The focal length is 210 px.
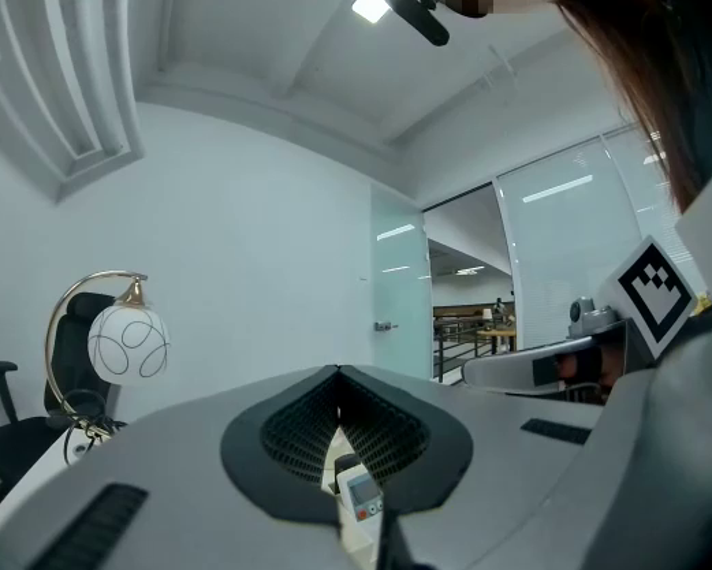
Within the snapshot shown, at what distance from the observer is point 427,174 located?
2331mm

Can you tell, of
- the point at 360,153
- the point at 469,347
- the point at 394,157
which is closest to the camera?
the point at 360,153

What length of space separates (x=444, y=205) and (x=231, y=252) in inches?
95.85

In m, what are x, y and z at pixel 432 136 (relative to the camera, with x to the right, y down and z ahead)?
(1.053, -1.933, 2.266)

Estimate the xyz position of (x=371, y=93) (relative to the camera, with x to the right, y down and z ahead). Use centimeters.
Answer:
(23.0, -222.0, 184.3)

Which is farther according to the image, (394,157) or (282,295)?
(394,157)

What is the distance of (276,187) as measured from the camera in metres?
1.358

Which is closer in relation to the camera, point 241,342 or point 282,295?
point 241,342

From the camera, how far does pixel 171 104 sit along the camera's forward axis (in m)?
0.925

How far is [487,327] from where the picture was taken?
3.046 metres

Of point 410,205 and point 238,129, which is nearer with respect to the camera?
point 238,129

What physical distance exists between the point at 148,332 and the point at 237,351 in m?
1.020

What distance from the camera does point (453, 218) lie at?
258.4 cm

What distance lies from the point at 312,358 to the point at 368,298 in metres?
0.676

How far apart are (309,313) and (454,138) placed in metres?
2.553

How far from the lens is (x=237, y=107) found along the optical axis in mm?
1300

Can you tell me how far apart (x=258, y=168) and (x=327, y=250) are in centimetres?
82.1

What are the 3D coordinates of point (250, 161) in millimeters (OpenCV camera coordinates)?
(-769, -910, 1250)

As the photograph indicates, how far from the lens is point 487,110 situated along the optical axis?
1.690 meters

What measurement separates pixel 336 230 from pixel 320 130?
4.058 feet

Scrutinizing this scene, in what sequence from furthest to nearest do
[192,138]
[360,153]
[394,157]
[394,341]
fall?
[394,157] > [360,153] > [394,341] > [192,138]

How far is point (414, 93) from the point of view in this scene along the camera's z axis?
1.842 meters

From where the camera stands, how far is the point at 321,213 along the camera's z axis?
1.571m
